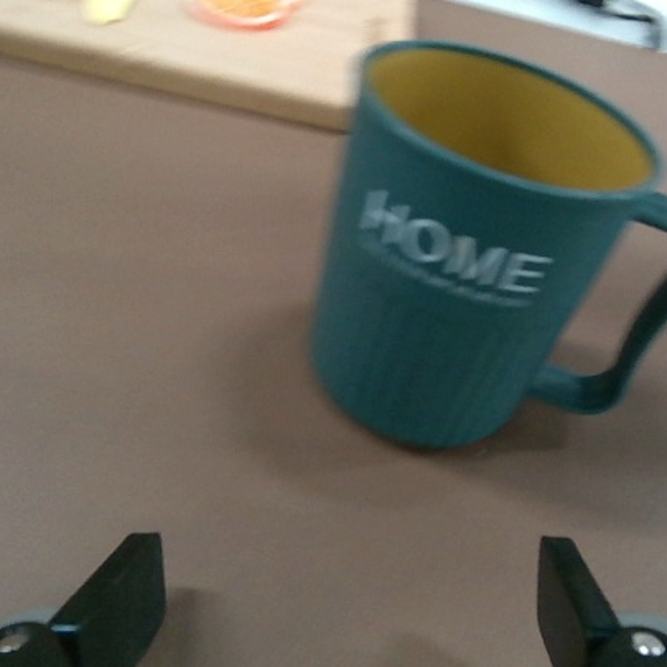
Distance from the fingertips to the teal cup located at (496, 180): 10.4 centimeters.
